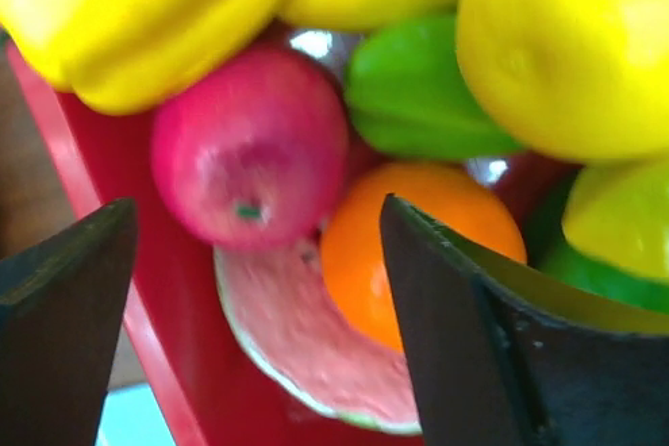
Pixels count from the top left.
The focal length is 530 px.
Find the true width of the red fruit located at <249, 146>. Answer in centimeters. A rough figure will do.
roughly 7 centimeters
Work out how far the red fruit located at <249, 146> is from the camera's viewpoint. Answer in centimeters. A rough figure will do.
roughly 18 centimeters
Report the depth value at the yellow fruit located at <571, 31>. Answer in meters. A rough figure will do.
roughly 0.13 meters
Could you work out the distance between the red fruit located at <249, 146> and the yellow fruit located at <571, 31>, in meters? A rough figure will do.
roughly 0.10 meters
